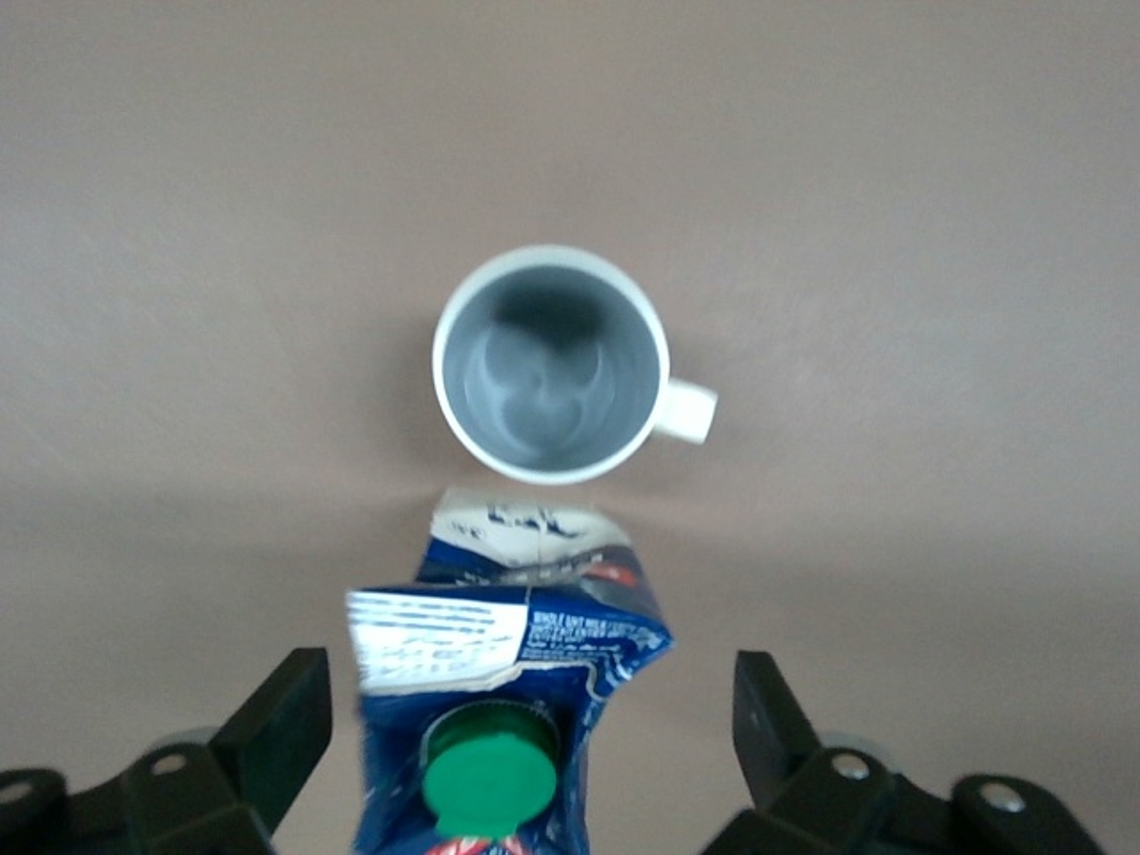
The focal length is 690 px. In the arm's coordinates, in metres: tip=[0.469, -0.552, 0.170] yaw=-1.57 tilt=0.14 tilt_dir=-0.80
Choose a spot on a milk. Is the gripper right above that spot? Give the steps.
Milk: pixel (508, 684)
Spot straight below the gripper: (532, 693)
Gap right in the picture ≈ -0.006 m
Gap up in the picture ≈ 0.001 m
Picture right, in the arm's axes = (cos(yaw), sin(yaw)) = (cos(-1.57), sin(-1.57)) = (0.001, -1.000)
Picture up, in the arm's axes = (-sin(yaw), cos(yaw)) = (1.000, 0.001)
Move = gap right × picture right + gap up × picture up = -0.006 × (0.001, -1.000) + 0.001 × (1.000, 0.001) = (0.001, 0.006) m
New position = tip + move = (0.469, -0.552) + (0.001, 0.006) = (0.470, -0.546) m
Distance to move = √(0.001² + 0.006²) = 0.006 m
Lined up (within 0.02 m)? 0.006 < 0.02, so yes
